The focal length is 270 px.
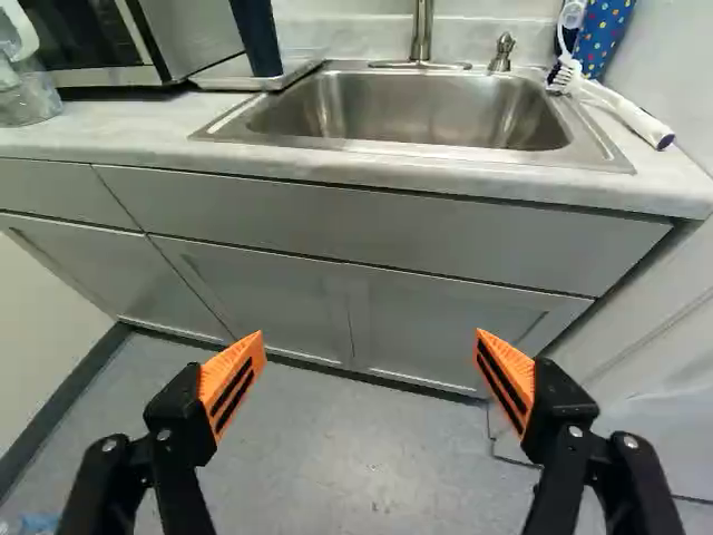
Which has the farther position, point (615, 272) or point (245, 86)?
point (245, 86)

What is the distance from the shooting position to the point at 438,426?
0.92 meters

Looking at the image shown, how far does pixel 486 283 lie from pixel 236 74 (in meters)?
0.79

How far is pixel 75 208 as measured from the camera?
0.57m

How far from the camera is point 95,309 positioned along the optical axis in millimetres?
1042

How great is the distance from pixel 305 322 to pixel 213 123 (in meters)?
0.50

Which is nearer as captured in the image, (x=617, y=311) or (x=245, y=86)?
(x=617, y=311)

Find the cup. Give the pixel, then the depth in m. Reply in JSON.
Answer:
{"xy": [257, 39], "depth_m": 0.560}

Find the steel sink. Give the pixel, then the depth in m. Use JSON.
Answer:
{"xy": [412, 112], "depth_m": 0.701}

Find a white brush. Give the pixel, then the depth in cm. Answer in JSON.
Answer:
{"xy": [624, 109], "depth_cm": 40.4}

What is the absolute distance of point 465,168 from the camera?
336mm

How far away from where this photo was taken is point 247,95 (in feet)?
1.81

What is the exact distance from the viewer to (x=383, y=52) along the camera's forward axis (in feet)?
2.38

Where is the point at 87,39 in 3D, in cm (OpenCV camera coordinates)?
(-55.7, -47.3, 49.4)

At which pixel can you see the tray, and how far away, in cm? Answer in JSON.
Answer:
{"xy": [299, 69], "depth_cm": 59.0}

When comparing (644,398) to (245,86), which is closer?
(644,398)

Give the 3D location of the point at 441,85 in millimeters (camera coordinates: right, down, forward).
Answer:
(181, -469, 648)

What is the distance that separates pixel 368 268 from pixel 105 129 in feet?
1.74

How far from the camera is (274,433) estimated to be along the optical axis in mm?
898

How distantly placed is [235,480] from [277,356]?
40.9cm

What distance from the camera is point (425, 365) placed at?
79.5 centimetres
